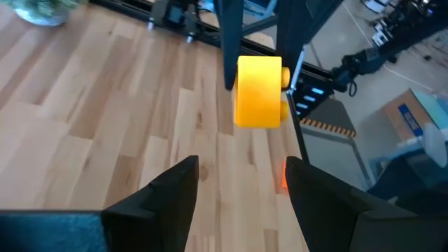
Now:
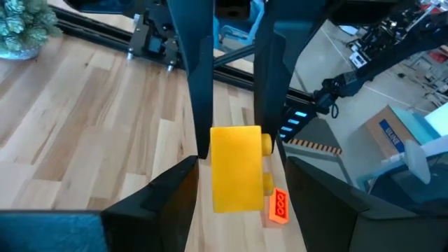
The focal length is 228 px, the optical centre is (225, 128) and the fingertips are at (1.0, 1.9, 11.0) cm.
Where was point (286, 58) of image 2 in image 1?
[309, 3]
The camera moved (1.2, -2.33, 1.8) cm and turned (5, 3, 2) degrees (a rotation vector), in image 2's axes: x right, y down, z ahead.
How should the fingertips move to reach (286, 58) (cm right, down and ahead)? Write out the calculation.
Same point in image 1: (309, 3)
Lens distortion: small
With the camera's turn undone = (309, 3) rotated by (-5, -3, -2) degrees = (289, 27)
Shift in y = 27 − 58 = -31 px
Pixels from centre = 27 − 128 = -101 px
Depth = (focal length × move down − pixels from centre × move ahead) / shift = (228 × (-2.33) − (-101) × 1.8) / (-31) = (-531.24 − (-181.8)) / (-31) = -349.44 / (-31) = 11.3 cm
Right of the camera = (x − centre x) × depth / focal length = (286 − 225) × 11.3 / 228 = 3.0 cm
Down from the camera = (y − centre y) × depth / focal length = (58 − 128) × 11.3 / 228 = -3.5 cm
From the fingertips = (right, down, depth) − fingertips = (3.0, -3.5, 11.3) − (1.0, 1.9, 11.0) = (2.0, -5.4, 0.3) cm
Would the fingertips close on that exact spot? no
